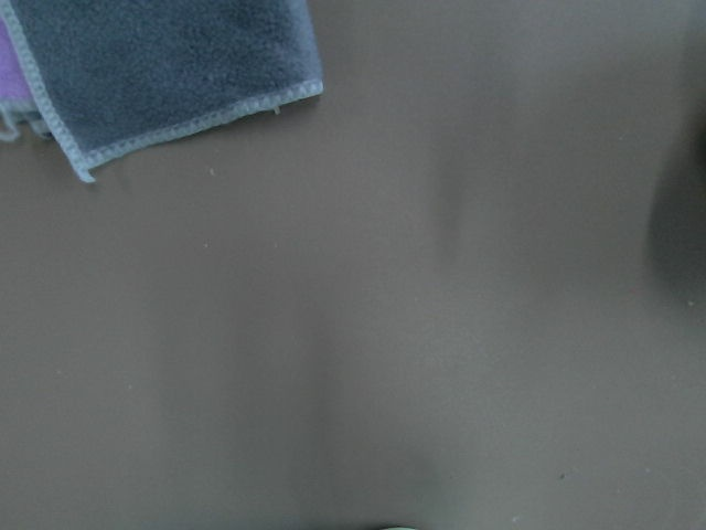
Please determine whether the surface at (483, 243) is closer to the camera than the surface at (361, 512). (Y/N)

Y

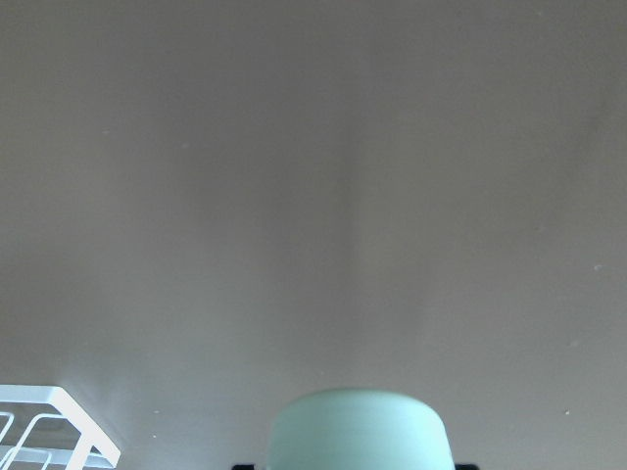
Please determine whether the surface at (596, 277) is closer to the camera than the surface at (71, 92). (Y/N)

N

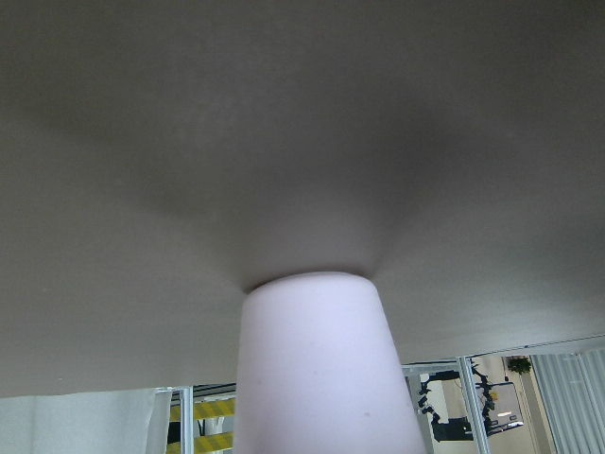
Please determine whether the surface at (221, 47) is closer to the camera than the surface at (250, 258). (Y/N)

Y

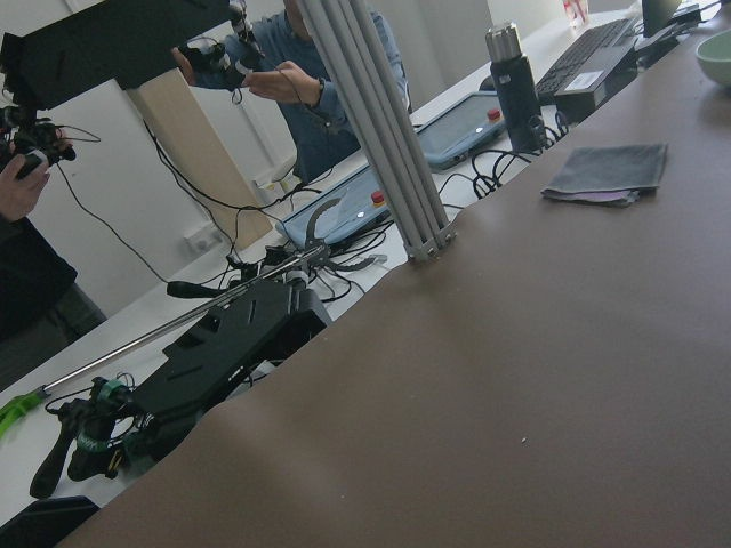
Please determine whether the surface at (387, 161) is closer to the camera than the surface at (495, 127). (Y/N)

Y

